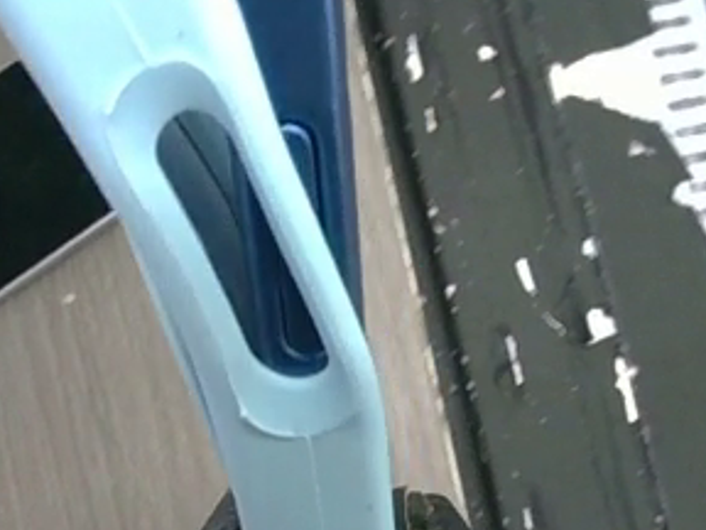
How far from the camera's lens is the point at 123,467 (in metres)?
0.387

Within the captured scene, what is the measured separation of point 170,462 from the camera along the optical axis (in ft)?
1.275

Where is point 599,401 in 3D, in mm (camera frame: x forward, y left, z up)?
(400, -94, -52)

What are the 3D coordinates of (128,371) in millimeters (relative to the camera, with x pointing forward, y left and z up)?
(395, 84, -40)

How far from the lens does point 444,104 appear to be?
421 millimetres

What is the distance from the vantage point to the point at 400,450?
0.393m

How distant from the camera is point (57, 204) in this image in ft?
1.303

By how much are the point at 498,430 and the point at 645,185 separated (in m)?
0.111

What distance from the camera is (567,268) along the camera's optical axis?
0.410 meters

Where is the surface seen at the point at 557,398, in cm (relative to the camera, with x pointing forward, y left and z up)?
(40.0, -7.8, -5.1)

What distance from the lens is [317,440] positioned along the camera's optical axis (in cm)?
8.5

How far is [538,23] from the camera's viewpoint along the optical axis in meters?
0.428

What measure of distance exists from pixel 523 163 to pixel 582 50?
0.169 ft

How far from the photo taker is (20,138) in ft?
1.319

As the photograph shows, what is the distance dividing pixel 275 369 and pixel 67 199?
13.02 inches

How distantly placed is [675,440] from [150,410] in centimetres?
19.8

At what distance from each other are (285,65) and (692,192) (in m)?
0.364

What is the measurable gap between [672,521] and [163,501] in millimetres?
191
